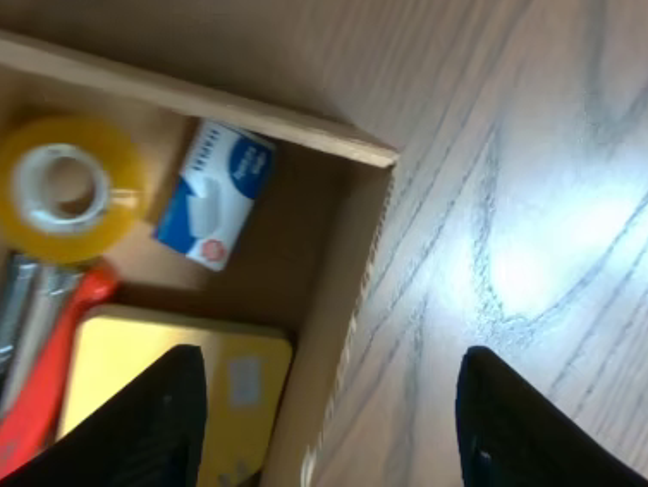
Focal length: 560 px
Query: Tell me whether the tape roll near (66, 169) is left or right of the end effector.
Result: Left.
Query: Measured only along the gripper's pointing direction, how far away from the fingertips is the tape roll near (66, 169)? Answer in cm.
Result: 12.1 centimeters.
